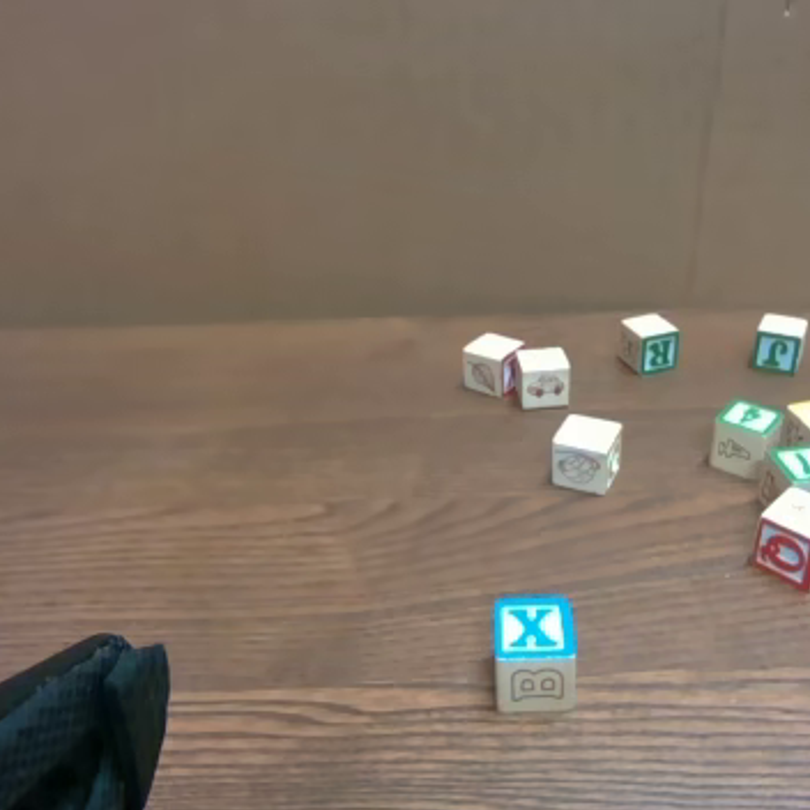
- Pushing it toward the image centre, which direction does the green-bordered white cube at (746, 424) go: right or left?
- left
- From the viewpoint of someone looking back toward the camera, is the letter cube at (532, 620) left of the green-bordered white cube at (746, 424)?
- no
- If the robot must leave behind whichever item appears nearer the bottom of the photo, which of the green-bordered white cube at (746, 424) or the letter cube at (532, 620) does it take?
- the green-bordered white cube
